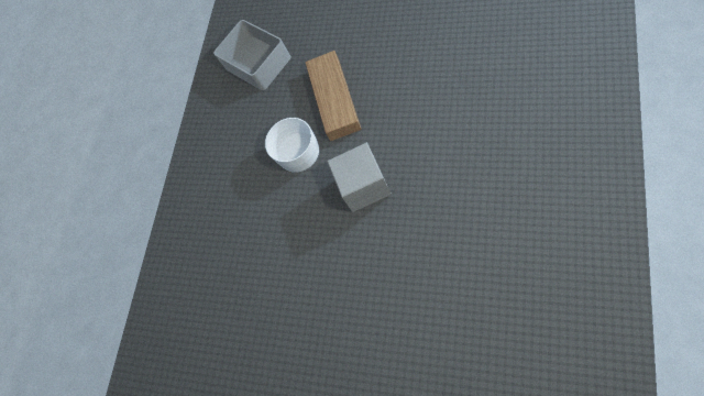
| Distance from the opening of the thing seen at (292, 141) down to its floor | 37 mm |
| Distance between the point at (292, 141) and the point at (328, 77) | 104 mm |
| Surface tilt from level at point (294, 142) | 0° |
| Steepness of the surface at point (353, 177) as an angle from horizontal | 0° |
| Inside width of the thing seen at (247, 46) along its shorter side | 68 mm |
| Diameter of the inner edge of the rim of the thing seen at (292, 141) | 64 mm |
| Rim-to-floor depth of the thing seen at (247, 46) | 38 mm |
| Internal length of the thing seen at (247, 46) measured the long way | 85 mm |
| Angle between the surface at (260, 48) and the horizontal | 1° |
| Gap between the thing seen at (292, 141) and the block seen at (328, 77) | 16 mm |
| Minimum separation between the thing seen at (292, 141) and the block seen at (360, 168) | 42 mm |
